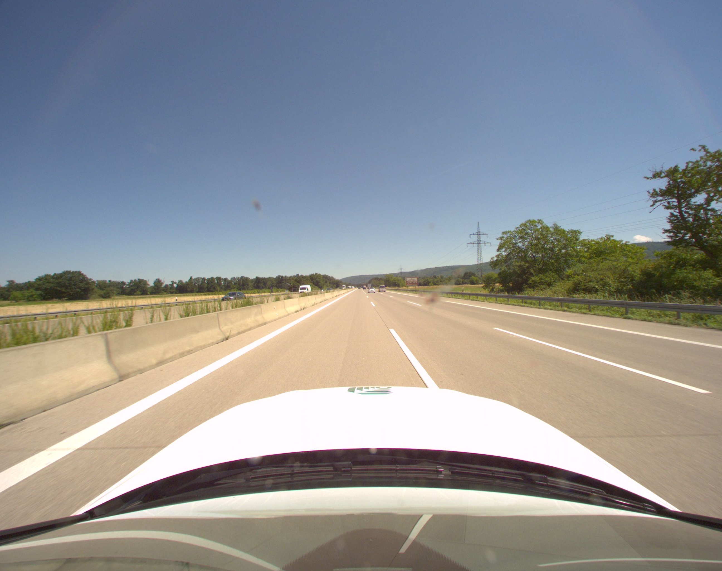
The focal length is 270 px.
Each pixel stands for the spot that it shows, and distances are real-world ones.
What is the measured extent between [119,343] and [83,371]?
0.69 metres

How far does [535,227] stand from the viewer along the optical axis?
3589cm

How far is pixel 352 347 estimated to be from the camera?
6.79m

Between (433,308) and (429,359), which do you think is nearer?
(429,359)

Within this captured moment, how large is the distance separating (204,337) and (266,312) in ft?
16.6

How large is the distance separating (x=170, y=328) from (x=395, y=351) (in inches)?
202

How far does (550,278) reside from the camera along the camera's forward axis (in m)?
31.6

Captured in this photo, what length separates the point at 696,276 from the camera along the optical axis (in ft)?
54.8

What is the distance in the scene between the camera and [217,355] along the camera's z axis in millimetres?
6210

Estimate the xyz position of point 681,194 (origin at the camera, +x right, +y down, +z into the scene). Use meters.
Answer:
(22.35, -6.25, 19.14)

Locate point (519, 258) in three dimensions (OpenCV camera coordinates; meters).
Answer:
(21.35, -3.57, 37.72)

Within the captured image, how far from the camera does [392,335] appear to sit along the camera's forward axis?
8606mm

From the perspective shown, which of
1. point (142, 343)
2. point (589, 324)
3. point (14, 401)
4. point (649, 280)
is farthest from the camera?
point (649, 280)

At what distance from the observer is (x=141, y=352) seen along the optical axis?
5.17 m

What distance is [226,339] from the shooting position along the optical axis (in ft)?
26.5

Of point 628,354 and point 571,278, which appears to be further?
point 571,278

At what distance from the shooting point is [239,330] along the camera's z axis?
9.06 metres

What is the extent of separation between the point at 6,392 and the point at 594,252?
4342cm

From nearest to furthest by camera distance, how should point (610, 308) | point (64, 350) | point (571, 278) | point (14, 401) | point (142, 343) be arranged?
point (14, 401), point (64, 350), point (142, 343), point (610, 308), point (571, 278)

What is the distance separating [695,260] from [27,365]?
31.3 metres

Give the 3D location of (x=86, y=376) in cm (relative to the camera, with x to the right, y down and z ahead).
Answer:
(-424, 138, 409)

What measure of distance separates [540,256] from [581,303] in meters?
24.6

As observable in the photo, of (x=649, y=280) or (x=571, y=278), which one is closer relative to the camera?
(x=649, y=280)
